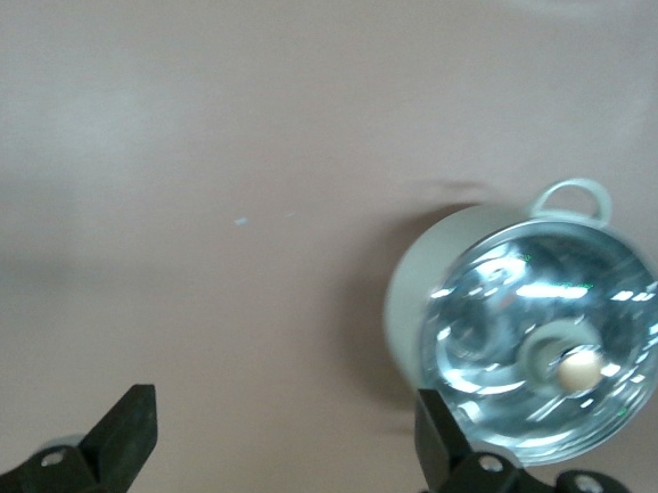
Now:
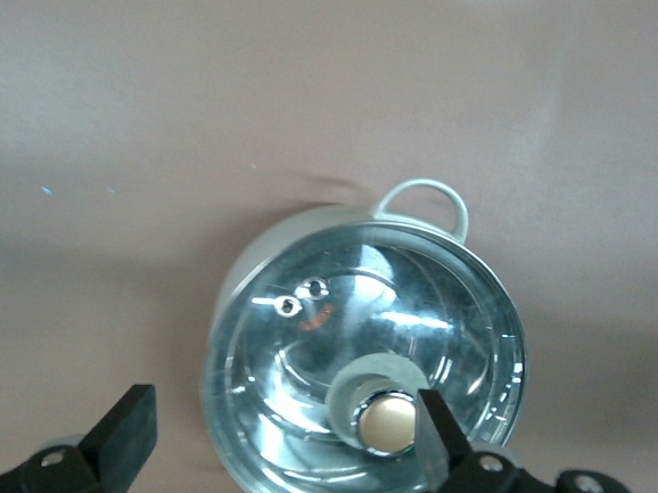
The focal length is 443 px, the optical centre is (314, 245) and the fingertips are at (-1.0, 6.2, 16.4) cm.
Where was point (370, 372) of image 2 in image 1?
[552, 336]
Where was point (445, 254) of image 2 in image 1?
[596, 241]
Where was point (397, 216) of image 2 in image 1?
[553, 213]
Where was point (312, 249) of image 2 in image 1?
[489, 246]
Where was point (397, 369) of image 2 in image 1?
[572, 332]
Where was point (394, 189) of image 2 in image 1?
[546, 191]
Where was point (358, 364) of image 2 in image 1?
[540, 332]
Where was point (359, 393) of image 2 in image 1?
[546, 353]
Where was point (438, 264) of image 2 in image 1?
[591, 249]
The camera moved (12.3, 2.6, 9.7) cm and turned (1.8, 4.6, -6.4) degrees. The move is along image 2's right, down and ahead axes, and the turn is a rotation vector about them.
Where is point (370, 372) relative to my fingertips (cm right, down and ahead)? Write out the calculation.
In image 1: (552, 336)
Lens distortion: small
Without the rotation = (552, 336) rotated by (-1.8, -4.6, 6.4) degrees = (498, 370)
Disparity in x = 498 − 370 = 128 px
Pixels from centre = 498 − 314 = 184 px
Depth = (focal length × move right − pixels from centre × move ahead) / disparity = (443 × 12.3 − 184 × 9.7) / 128 = (5448.9 − 1784.8) / 128 = 3664.1 / 128 = 28.6 cm
Right of the camera = (x − centre x) × depth / focal length = (370 − 314) × 28.6 / 443 = 3.6 cm
Down from the camera = (y − centre y) × depth / focal length = (372 − 245) × 28.6 / 443 = 8.2 cm
Offset = (right, down, depth) − fingertips = (3.6, 8.2, 28.6) − (-1.0, 6.2, 16.4) = (4.6, 2.0, 12.2) cm
If I closed now, would that point be between the fingertips? no
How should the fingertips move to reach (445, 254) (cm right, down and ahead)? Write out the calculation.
In image 1: (596, 241)
Lens distortion: small
Without the rotation = (596, 241) rotated by (-1.8, -4.6, 6.4) degrees = (547, 283)
Disparity in x = 547 − 445 = 102 px
Pixels from centre = 547 − 314 = 233 px
Depth = (focal length × move right − pixels from centre × move ahead) / disparity = (443 × 12.3 − 233 × 9.7) / 102 = (5448.9 − 2260.1) / 102 = 3188.8 / 102 = 31.3 cm
Right of the camera = (x − centre x) × depth / focal length = (445 − 314) × 31.3 / 443 = 9.3 cm
Down from the camera = (y − centre y) × depth / focal length = (254 − 245) × 31.3 / 443 = 0.6 cm
Offset = (right, down, depth) − fingertips = (9.3, 0.6, 31.3) − (-1.0, 6.2, 16.4) = (10.3, -5.6, 14.9) cm
If I closed now, would that point be between the fingertips? no
